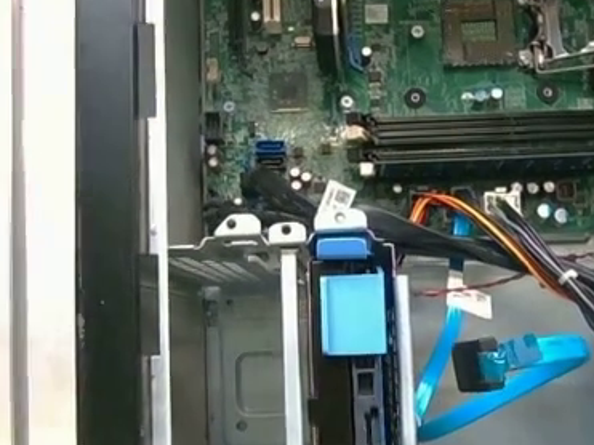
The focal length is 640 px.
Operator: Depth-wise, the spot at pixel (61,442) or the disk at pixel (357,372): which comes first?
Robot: The disk at pixel (357,372)
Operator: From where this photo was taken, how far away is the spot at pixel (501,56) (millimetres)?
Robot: Approx. 359 mm
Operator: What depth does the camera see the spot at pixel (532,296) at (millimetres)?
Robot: Approx. 353 mm
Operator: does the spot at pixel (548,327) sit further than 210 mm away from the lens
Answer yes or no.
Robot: Yes
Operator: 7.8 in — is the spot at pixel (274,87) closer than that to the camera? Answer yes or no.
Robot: No
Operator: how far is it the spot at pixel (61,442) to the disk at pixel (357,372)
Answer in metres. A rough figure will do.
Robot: Approx. 0.23 m
